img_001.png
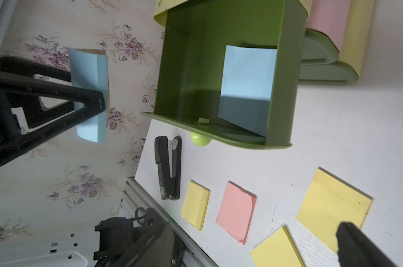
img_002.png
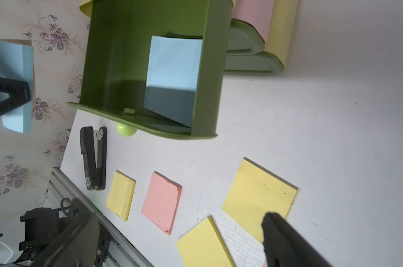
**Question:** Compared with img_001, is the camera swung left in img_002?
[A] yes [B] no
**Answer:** B

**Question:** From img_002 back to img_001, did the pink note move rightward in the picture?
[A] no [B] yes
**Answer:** B

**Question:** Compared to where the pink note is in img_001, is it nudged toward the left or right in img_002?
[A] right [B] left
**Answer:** B

